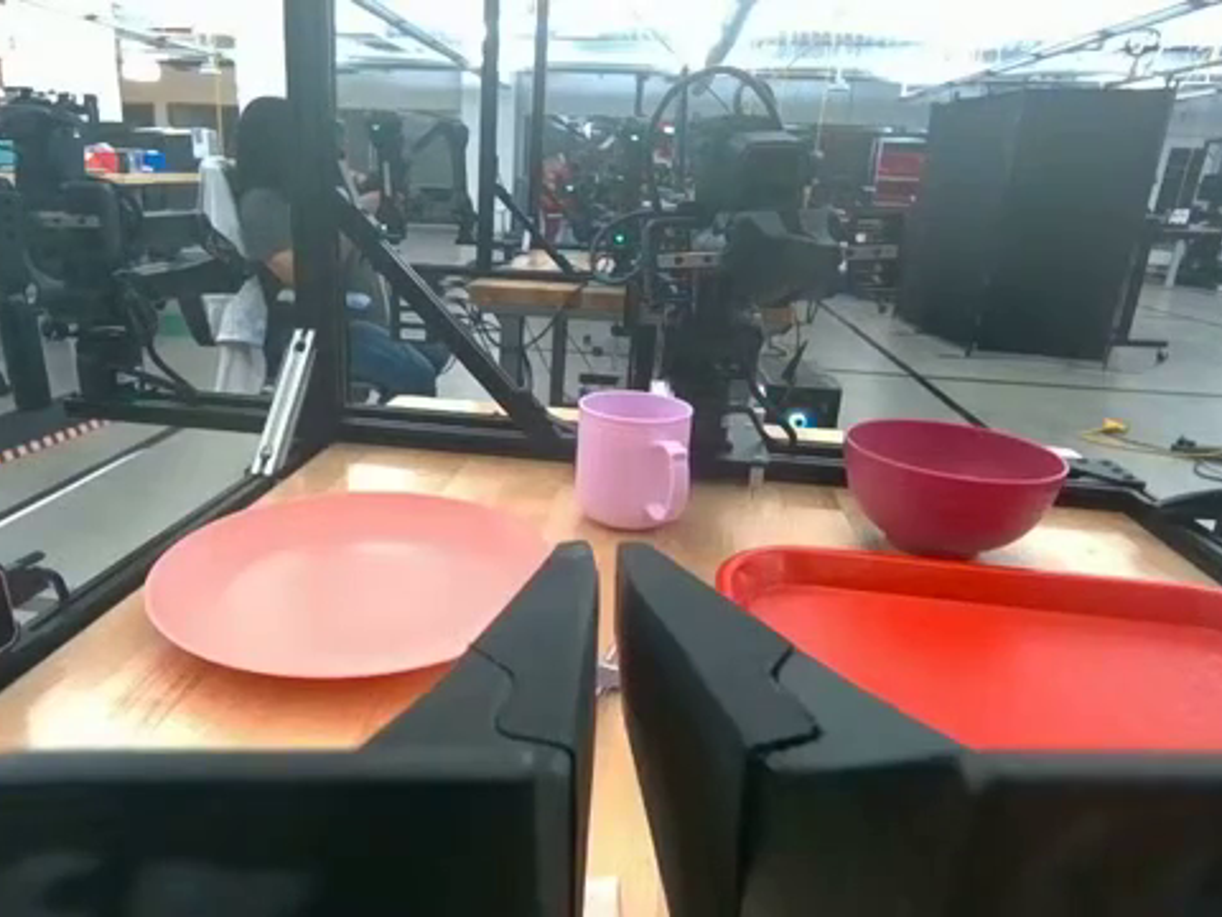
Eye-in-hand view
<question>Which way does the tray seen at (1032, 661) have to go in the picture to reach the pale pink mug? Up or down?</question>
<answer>up</answer>
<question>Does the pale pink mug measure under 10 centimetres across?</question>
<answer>Yes</answer>
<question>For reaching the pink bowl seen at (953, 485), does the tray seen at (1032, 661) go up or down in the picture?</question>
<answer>up</answer>
